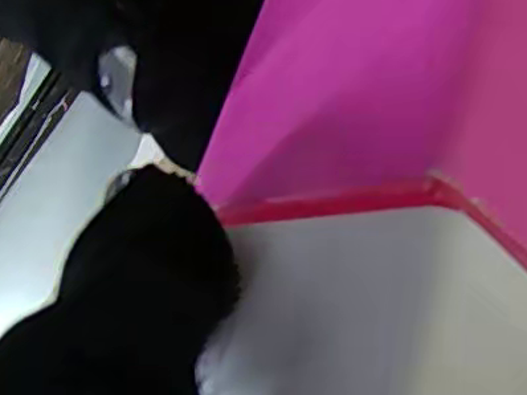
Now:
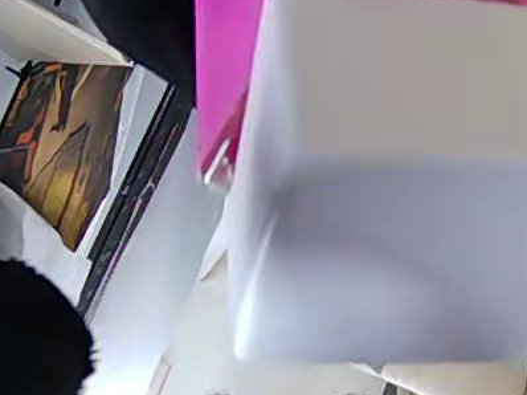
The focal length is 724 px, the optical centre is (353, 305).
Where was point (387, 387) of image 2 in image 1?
hidden
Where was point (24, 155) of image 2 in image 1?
out of view
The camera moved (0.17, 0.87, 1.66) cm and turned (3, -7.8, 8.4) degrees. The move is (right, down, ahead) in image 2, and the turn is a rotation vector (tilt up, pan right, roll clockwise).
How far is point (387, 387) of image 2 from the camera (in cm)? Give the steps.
Match in image 1: hidden, so can't triangulate
Depth ≈ 95.4 cm
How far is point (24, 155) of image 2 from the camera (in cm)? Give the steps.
Match in image 1: out of view, so can't triangulate
Depth ≈ 244.9 cm
